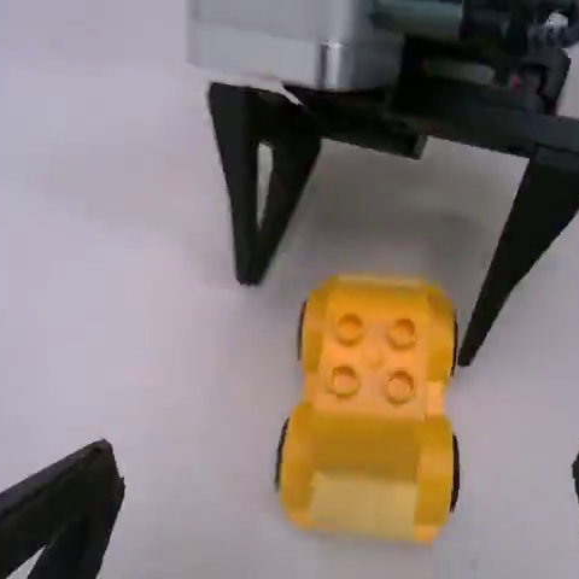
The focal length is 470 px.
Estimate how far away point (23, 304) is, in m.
0.213
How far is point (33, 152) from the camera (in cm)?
25.6
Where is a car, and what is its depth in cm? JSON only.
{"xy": [367, 449], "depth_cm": 14.0}
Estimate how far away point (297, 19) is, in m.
0.102
